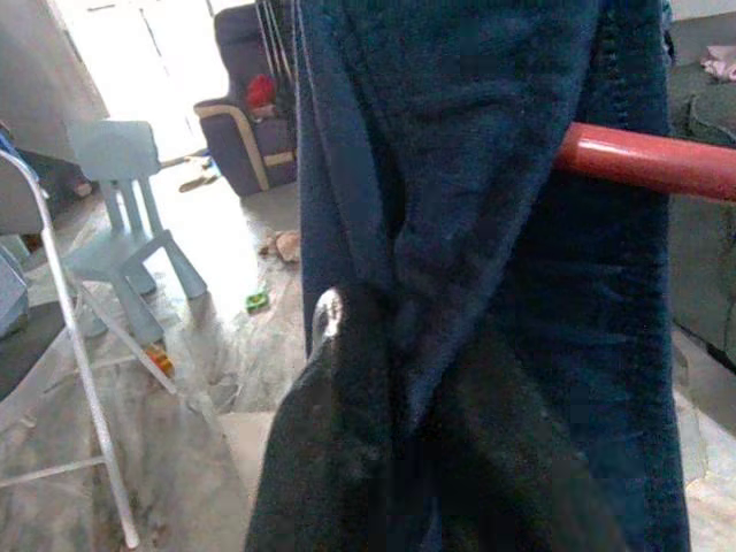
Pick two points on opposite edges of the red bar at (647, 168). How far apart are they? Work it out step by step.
Actual size ≈ 1.1 cm
Opposite edges: (644, 187), (653, 136)
Apparent size = √((653 − 644)² + (187 − 136)²) = 52 px
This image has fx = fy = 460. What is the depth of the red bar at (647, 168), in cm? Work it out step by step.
Distance = focal length × actual size ÷ apparent size = 460 × 1.1 ÷ 52 = 9.7 cm
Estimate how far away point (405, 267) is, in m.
0.079
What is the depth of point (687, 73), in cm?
91.6
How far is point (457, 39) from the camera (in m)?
0.083
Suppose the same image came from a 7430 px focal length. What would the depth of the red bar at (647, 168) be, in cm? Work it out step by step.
Distance = focal length × actual size ÷ apparent size = 7430 × 1.1 ÷ 52 = 157.2 cm
